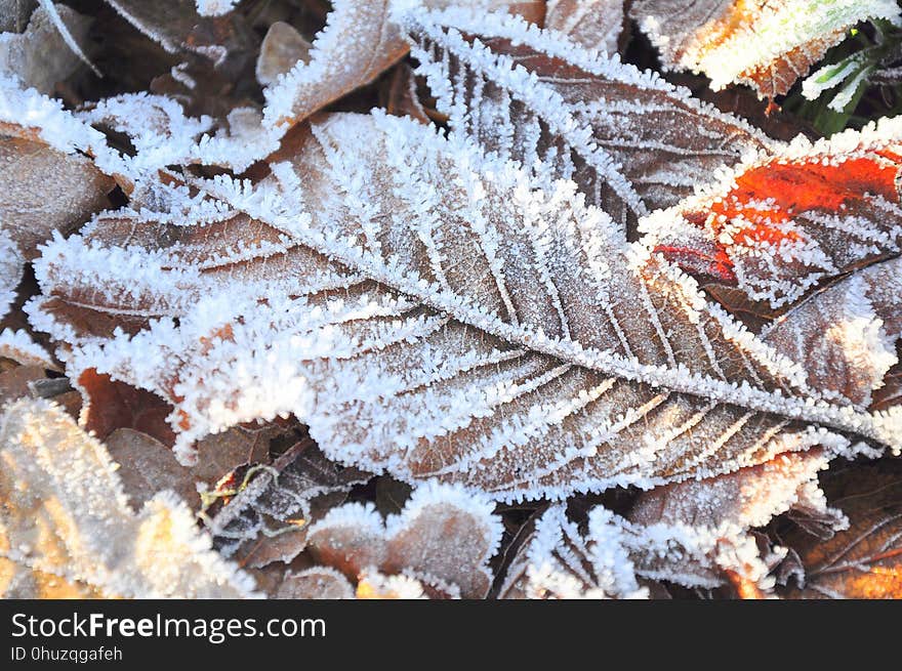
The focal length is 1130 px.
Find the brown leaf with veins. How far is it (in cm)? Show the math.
Pixel: (414, 540)
Opposite edges: (308, 538), (498, 542)
Span in the image = √((498 - 308)² + (542 - 538)²) = 190 px
Physical span ≈ 2.2 cm
Depth = focal length × physical span / span in the image = 1130 × 2.2 / 190 = 13.1 cm
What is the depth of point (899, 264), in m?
0.139
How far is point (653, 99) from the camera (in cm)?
14.9
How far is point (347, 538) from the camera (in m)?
0.130
